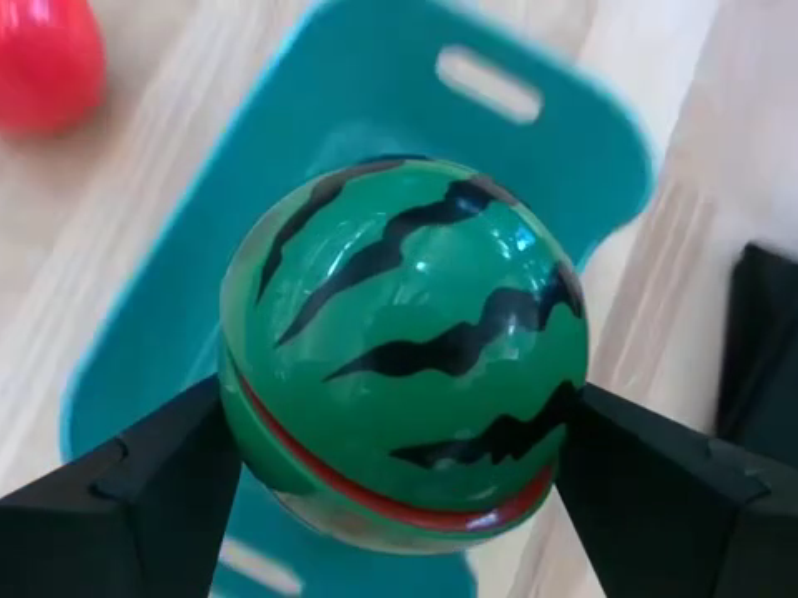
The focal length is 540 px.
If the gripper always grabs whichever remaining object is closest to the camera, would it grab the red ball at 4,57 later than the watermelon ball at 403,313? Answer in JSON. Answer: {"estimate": "yes"}
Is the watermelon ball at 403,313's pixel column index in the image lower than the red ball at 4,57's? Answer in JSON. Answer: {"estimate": "no"}
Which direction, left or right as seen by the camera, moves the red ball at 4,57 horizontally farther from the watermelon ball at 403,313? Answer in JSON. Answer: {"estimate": "left"}
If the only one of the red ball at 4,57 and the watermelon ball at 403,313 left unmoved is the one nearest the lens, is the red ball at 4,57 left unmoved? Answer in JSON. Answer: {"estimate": "no"}
